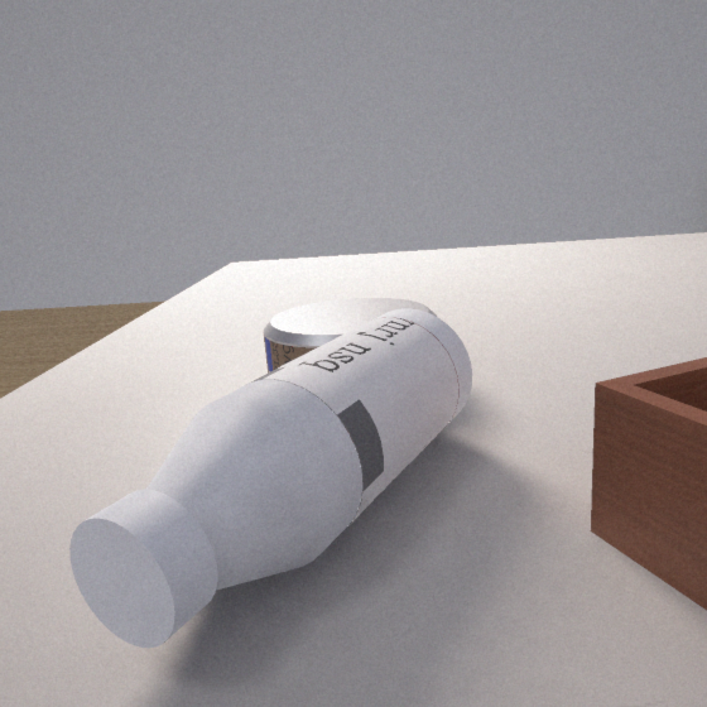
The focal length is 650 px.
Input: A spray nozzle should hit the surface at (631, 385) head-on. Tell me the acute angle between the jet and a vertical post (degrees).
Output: 2
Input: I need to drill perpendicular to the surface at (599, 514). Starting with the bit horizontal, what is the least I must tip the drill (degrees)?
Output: 0
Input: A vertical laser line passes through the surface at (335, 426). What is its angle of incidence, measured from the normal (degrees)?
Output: 53
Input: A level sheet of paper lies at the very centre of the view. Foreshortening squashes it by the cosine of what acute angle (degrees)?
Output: 74
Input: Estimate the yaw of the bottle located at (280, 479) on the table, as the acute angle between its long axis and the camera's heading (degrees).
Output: 30
